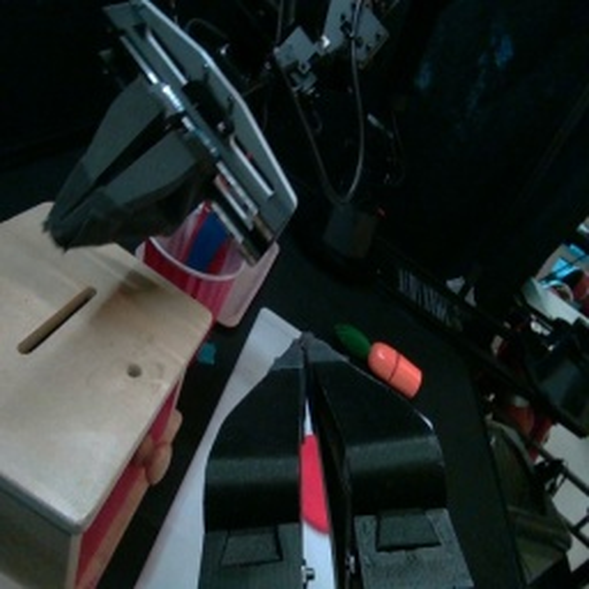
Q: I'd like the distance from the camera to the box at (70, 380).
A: 18.7 centimeters
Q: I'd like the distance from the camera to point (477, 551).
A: 37.4 centimeters
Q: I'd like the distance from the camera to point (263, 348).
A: 42.2 centimeters
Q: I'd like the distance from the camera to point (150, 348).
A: 22.1 centimeters
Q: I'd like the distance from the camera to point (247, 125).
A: 20.7 centimeters
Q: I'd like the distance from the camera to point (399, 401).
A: 9.0 centimeters
